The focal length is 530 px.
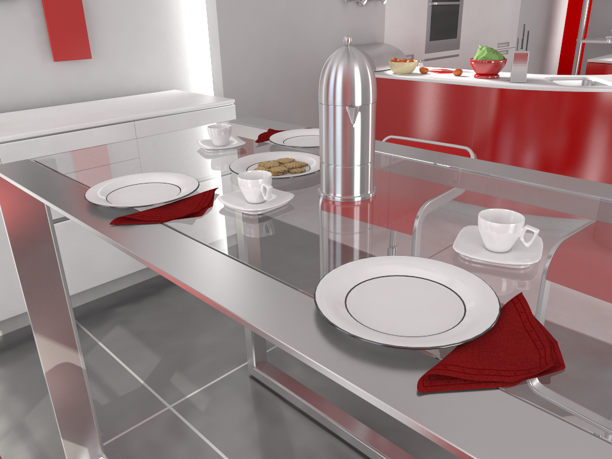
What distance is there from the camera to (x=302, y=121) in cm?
395

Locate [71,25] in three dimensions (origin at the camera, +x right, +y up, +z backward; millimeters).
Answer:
(-1236, 1072, -2792)

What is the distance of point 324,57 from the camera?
393 cm

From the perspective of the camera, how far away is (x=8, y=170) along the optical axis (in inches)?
48.6

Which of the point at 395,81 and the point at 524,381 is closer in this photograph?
the point at 524,381

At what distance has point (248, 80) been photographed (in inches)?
138

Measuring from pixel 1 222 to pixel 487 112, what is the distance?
270 centimetres

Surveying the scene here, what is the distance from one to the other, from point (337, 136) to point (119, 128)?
1.82 m

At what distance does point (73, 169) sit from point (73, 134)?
48.9 inches

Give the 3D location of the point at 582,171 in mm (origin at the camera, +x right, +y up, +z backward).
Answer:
(1630, 340, -3125)

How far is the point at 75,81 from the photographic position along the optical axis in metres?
2.94

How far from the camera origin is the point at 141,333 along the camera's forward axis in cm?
238

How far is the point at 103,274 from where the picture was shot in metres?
2.61

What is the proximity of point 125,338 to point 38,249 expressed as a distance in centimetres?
107

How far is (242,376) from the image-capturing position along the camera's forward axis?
6.83 feet

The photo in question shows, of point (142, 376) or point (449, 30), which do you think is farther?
point (449, 30)

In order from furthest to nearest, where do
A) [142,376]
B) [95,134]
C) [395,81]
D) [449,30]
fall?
1. [449,30]
2. [395,81]
3. [95,134]
4. [142,376]

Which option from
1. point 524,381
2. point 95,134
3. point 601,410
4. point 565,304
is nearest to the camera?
point 601,410

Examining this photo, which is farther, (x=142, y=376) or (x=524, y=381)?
(x=142, y=376)

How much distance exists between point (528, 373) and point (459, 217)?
0.42m

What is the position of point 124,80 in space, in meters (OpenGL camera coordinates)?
(-1.07, 0.88, -3.13)

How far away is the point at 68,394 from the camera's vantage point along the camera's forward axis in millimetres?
1543

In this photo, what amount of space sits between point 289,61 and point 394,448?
2776 mm
